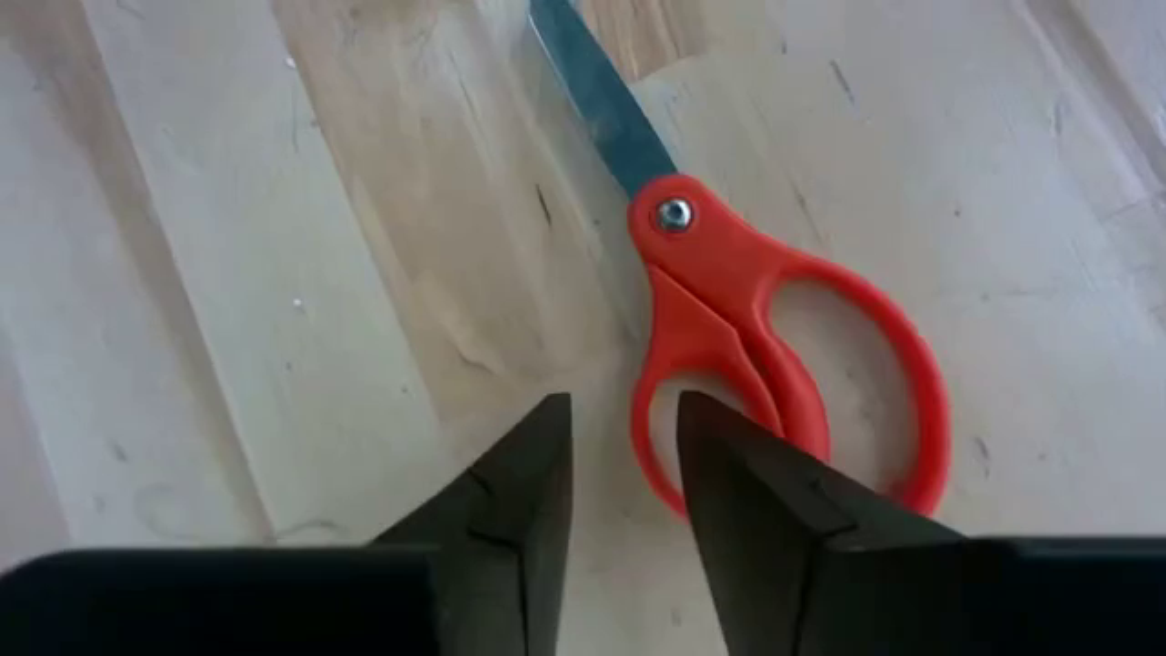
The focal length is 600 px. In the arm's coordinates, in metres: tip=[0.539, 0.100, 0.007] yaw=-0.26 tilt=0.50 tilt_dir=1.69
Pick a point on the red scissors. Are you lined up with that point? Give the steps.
Red scissors: at (764, 347)
Going straight down, the gripper lands at: (642, 426)
Offset right in the image ≈ 0.023 m
Offset up in the image ≈ 0.015 m
Image right, in the arm's axes = (cos(yaw), sin(yaw)) = (cos(-0.26), sin(-0.26)) = (0.966, -0.257)
Image up, in the arm's axes = (-sin(yaw), cos(yaw)) = (0.257, 0.966)
Move = offset right × image right + offset up × image up = 0.023 × (0.966, -0.257) + 0.015 × (0.257, 0.966) = (0.026, 0.009) m
Target = tip + move = (0.539, 0.100) + (0.026, 0.009) = (0.565, 0.109) m
Distance to move = √(0.026² + 0.009²) = 0.028 m
Lined up (within 0.02 m)? 0.028 ≥ 0.02, so no
